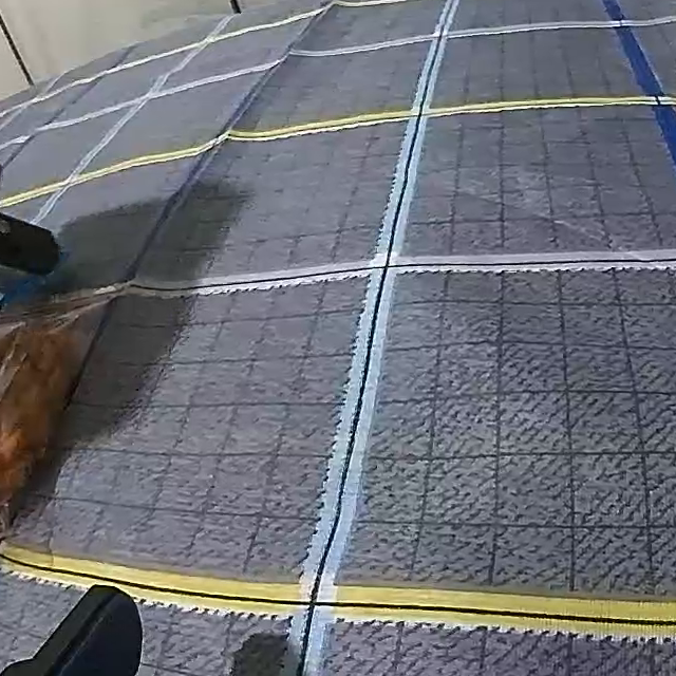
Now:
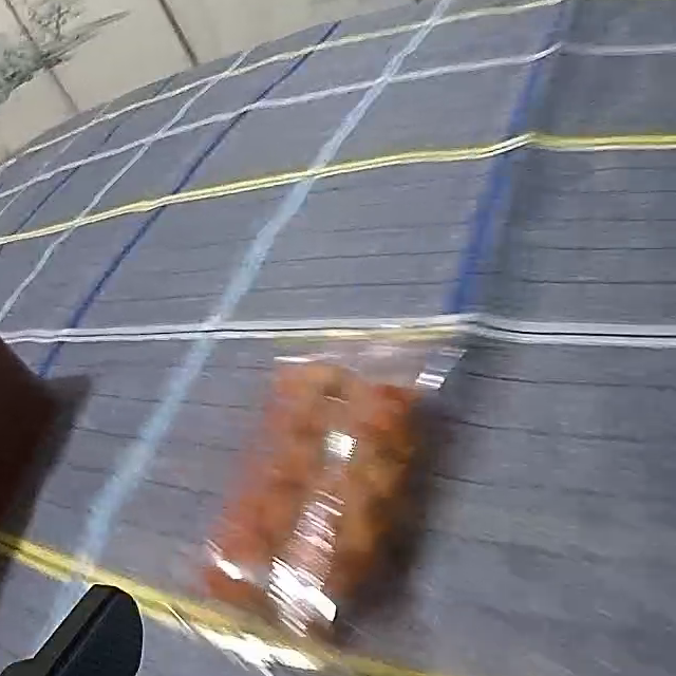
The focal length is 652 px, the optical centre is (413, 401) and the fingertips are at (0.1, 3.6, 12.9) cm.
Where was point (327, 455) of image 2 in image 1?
out of view
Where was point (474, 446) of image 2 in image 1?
[115, 379]
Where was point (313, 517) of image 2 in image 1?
out of view
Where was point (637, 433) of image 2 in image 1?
[238, 356]
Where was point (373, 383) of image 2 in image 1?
[37, 335]
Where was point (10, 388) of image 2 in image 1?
out of view
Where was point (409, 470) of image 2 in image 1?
[54, 400]
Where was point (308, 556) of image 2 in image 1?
out of view
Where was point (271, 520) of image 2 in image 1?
out of view
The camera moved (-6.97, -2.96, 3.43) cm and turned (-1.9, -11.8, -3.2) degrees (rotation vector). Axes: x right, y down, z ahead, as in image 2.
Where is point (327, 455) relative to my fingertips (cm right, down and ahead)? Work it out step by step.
Same point in image 1: out of view, so can't triangulate
Estimated depth: about 16.0 cm
Right of the camera = (x - centre x) * depth / focal length = (327 - 413) * 16.0 / 652 = -2.1 cm
Down from the camera = (y - centre y) * depth / focal length = (455 - 401) * 16.0 / 652 = 1.3 cm
From the fingertips = (right, down, depth) - fingertips = (-2.1, 1.3, 16.0) - (0.1, 3.6, 12.9) = (-2.2, -2.3, 3.1) cm
Would the fingertips close on that exact spot? no
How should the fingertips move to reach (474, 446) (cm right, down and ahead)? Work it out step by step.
Same point in image 1: (115, 379)
Lens distortion: too large to triangulate
Estimated depth: about 17.2 cm
Right of the camera = (x - centre x) * depth / focal length = (474 - 413) * 17.2 / 652 = 1.6 cm
Down from the camera = (y - centre y) * depth / focal length = (446 - 401) * 17.2 / 652 = 1.2 cm
From the fingertips = (right, down, depth) - fingertips = (1.6, 1.2, 17.2) - (0.1, 3.6, 12.9) = (1.5, -2.4, 4.3) cm
Would the fingertips close on that exact spot? no
